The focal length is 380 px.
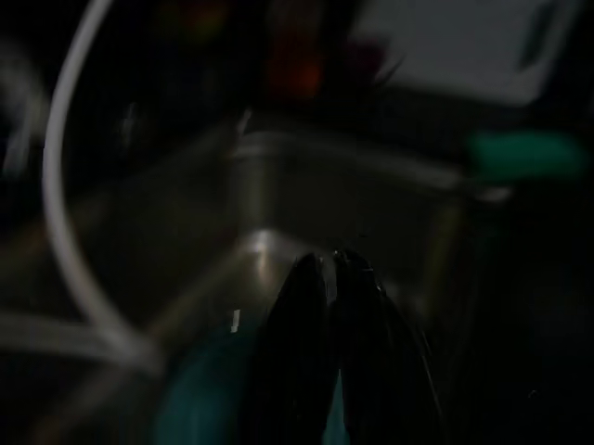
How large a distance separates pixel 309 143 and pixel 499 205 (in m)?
0.261

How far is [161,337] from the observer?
495 millimetres

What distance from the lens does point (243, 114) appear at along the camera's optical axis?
1.843 feet

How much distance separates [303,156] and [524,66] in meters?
0.374

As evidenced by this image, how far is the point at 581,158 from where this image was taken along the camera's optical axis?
0.429 m

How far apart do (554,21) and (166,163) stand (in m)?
0.582

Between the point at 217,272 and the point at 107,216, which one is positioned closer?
the point at 107,216

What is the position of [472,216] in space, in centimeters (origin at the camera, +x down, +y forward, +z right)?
(-0.5, 44.5, 20.3)

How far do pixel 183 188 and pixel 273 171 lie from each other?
0.492ft

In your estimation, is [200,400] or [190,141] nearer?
[200,400]

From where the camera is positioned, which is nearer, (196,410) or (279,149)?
(196,410)

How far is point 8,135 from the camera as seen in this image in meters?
0.383

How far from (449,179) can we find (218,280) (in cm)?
34.7

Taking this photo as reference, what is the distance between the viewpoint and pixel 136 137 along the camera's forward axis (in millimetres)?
465

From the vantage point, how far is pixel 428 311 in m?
0.510

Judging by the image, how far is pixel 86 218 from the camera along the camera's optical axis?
37.2 centimetres

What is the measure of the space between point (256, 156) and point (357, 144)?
146 millimetres

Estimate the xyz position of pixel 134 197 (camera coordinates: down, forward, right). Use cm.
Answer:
(-2.5, 41.6, -18.4)

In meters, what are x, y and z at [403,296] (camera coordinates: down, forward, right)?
(0.108, 0.538, 0.146)

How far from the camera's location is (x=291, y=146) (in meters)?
0.553

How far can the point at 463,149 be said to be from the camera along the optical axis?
0.496m
